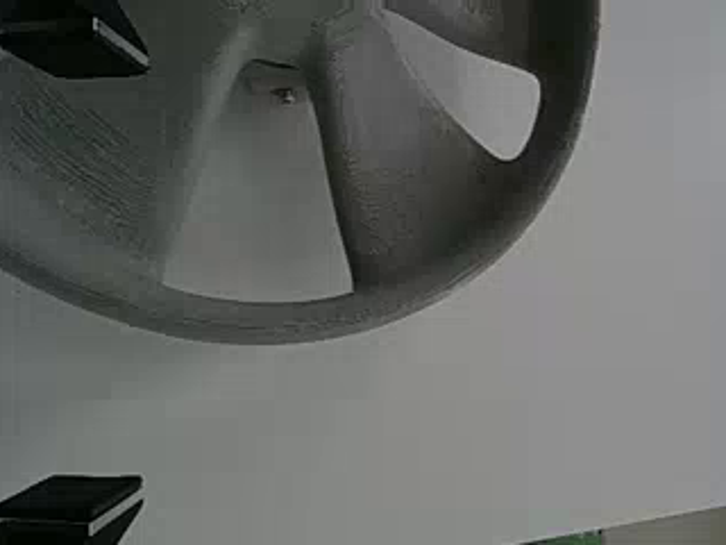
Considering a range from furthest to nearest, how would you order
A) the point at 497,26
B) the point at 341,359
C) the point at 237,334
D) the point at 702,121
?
the point at 702,121 > the point at 341,359 > the point at 497,26 > the point at 237,334

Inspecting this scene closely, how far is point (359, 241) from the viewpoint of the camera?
0.684ft

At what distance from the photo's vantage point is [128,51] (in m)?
0.123

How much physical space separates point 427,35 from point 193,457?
0.278 metres

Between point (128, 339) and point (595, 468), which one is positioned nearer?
point (128, 339)

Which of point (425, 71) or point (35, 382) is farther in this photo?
point (425, 71)

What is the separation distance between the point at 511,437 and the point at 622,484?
0.086 metres

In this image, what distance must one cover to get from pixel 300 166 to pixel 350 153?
0.079 meters

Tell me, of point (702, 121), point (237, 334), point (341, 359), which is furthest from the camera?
point (702, 121)

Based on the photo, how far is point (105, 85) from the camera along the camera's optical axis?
0.183 meters

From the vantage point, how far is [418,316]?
288 millimetres

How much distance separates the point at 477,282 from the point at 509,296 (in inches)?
0.88

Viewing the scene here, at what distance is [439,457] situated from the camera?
0.935 feet

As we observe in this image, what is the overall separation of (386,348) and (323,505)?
9.4cm

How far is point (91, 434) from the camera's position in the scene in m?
0.256

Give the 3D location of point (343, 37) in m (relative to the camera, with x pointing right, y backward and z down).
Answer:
(-0.008, -0.209, -0.100)

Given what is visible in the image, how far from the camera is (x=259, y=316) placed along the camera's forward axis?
0.594 ft

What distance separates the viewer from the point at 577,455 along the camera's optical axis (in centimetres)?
29.9

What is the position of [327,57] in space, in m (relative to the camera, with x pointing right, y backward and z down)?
(-0.015, -0.209, -0.091)

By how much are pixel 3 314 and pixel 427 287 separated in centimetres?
21.3

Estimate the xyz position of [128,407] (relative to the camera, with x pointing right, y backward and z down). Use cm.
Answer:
(-12.1, -26.0, 7.0)

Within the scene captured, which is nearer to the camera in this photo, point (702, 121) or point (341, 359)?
point (341, 359)

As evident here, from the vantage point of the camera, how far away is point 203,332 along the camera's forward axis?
0.170m
